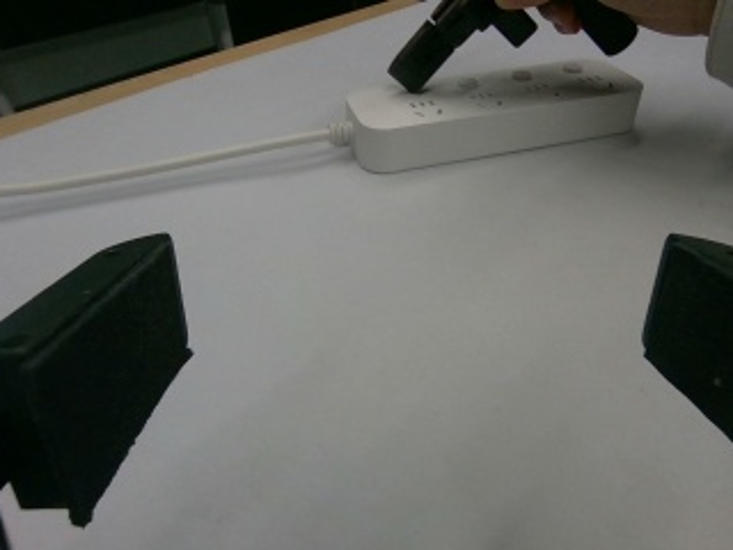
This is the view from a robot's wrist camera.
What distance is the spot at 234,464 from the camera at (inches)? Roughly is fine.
Approx. 7 in
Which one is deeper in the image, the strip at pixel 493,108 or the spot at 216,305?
The strip at pixel 493,108
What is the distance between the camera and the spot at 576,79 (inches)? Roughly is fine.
Approx. 14 in
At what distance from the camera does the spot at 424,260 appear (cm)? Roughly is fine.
Approx. 26 cm
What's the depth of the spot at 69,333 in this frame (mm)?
Approx. 67 mm
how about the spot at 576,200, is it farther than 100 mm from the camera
Yes
